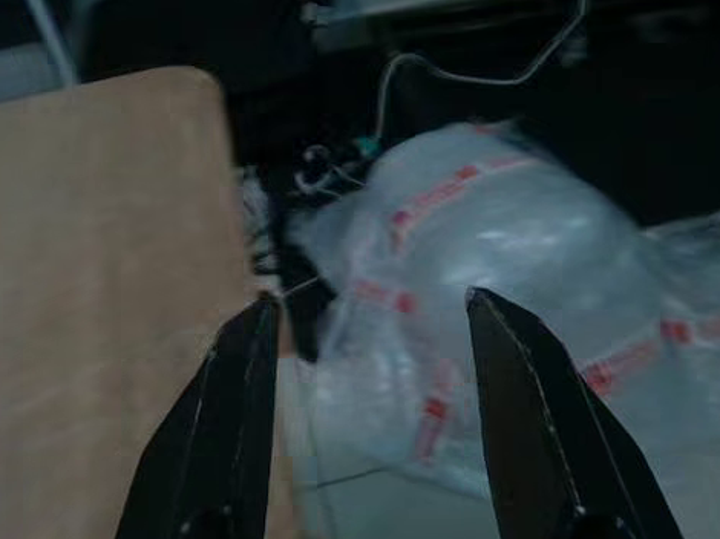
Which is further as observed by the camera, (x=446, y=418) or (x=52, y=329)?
(x=446, y=418)

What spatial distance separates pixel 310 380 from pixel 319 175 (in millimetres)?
419

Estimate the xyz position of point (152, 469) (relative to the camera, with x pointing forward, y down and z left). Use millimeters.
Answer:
(71, 23, 24)

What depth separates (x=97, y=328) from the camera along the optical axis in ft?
0.705

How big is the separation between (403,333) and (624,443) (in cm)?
82.0

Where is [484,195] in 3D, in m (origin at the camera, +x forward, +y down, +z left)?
(0.817, -0.097, -0.159)

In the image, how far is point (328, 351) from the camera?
986 millimetres

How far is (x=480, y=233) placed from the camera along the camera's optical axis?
30.72 inches

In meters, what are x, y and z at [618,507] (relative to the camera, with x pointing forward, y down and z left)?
(0.068, 0.025, -0.027)

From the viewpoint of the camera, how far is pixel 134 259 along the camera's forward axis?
0.231 m

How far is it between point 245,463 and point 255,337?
2.0 centimetres

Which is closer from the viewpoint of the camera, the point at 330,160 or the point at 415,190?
the point at 415,190

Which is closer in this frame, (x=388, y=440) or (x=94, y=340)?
(x=94, y=340)

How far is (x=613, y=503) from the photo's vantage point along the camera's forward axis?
69 millimetres

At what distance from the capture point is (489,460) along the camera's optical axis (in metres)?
0.102

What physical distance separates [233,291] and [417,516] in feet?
2.436

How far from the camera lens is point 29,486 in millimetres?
197

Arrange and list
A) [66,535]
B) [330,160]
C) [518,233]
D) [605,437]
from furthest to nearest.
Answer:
[330,160] → [518,233] → [66,535] → [605,437]

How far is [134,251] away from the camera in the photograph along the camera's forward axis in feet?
0.768

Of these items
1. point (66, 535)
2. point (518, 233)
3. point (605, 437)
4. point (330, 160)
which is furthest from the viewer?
point (330, 160)

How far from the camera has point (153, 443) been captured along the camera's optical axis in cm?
7.5

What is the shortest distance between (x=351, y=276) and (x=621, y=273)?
38.7cm

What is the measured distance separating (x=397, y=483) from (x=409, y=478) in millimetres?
18
